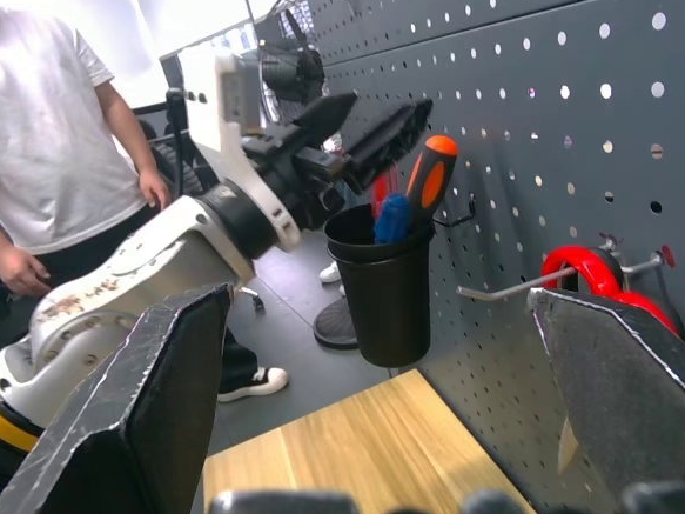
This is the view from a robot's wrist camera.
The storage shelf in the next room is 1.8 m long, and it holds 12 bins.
**Depth order question: does the spot at [395, 134] come after the spot at [660, 418] going away from the camera?**
yes

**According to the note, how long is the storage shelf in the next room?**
1.8 m

**Let me know the depth of the spot at [669, 305]. Give it in centimetres. Leave out the unit.**
21.2

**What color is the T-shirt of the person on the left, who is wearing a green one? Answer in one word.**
White

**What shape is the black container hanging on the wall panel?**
It is a round cup that tapers slightly toward the bottom.

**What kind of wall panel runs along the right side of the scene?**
It is a dark grey pegboard panel with rows of round holes.

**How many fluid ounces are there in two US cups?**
There are 16 US fluid ounces in two US cups.

